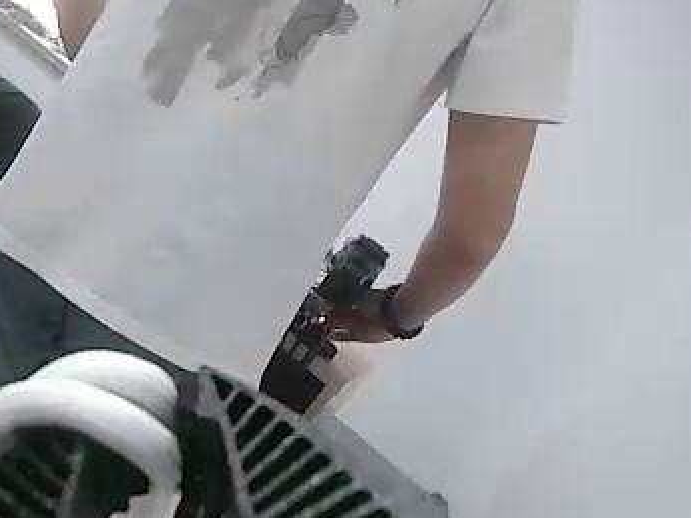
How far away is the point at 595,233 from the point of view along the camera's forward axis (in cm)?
205.2

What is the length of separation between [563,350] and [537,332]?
0.064 m

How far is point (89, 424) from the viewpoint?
4.47 inches

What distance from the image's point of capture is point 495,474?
202.3cm

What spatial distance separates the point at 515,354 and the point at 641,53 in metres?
0.711

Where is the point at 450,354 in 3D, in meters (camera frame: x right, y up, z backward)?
(0.230, -0.210, -2.072)

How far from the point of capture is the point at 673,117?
2056 millimetres

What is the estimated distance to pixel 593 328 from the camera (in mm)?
2026

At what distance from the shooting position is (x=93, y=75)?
0.902m

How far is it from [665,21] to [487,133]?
132.7cm

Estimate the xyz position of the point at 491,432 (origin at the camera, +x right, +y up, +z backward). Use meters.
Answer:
(0.308, -0.373, -2.038)

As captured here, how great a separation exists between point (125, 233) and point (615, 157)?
56.69 inches

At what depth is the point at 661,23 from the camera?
2.079 metres

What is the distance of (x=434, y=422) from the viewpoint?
206.4 cm

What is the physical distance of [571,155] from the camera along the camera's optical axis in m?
2.080

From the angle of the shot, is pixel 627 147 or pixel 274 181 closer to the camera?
pixel 274 181

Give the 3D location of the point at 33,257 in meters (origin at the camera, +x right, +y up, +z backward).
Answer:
(-0.318, 0.000, -0.902)

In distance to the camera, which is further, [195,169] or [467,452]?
[467,452]

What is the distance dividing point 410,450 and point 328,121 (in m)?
1.322

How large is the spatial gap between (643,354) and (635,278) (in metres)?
0.160

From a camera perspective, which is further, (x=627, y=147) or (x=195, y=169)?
(x=627, y=147)
